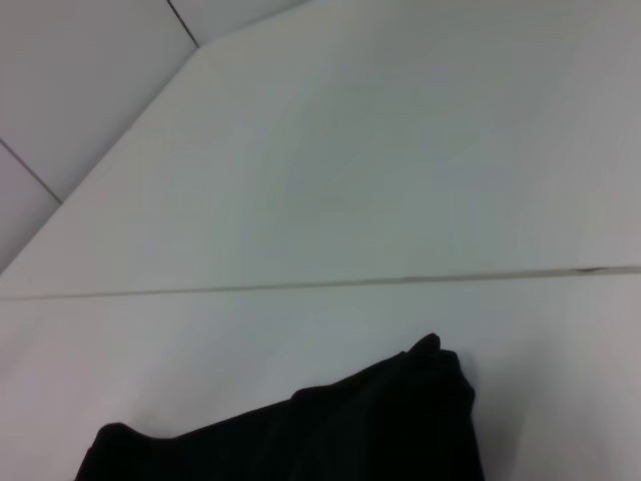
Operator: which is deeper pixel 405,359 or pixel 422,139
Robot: Pixel 422,139
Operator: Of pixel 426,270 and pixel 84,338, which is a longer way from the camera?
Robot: Pixel 84,338
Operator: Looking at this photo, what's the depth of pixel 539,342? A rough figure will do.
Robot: 33 centimetres
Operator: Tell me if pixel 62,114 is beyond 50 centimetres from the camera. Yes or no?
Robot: Yes
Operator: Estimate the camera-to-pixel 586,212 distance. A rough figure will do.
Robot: 38 centimetres
